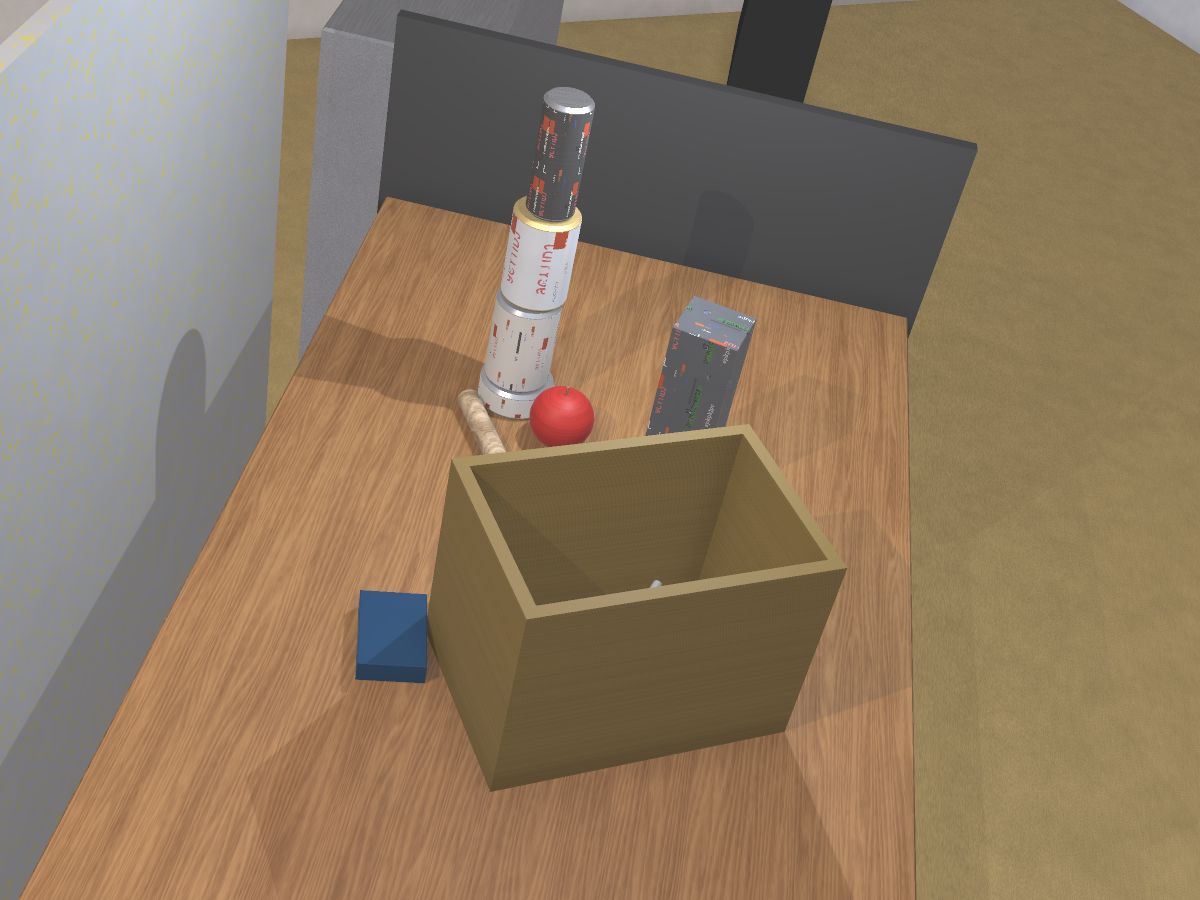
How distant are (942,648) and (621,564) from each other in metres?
1.192

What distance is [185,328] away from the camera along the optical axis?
1.874 m

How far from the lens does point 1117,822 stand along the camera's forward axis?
2363 millimetres

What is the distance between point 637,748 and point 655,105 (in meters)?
0.901

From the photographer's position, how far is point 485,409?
1.774 m

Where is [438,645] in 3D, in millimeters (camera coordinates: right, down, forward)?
(-153, 185, 1487)

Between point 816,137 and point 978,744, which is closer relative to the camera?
point 816,137

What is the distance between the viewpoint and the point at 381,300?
76.20 inches

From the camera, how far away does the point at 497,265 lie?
6.700 ft

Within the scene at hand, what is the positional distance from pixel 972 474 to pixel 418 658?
68.92 inches

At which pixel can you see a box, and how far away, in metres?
[391,637], 1.477 metres

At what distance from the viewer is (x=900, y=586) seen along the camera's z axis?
169.7 centimetres

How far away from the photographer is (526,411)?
1792 millimetres

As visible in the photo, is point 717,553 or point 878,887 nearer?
point 878,887

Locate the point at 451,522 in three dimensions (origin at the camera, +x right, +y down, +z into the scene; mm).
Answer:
(-133, 65, 1407)

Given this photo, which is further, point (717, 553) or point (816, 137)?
point (816, 137)

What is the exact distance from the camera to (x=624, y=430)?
182.2cm

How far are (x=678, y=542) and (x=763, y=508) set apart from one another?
0.124 m
